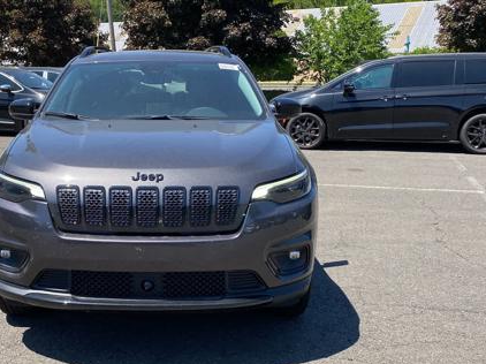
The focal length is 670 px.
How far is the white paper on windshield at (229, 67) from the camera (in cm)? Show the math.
Edges: (218, 66), (239, 67)
Actual size ~ 16.5 cm
Size in pixels = sqrt((239 - 218)**2 + (67 - 66)**2) = 21 px
Depth = focal length * actual size / size in pixels = 670 * 16.5 / 21 = 526.4 cm
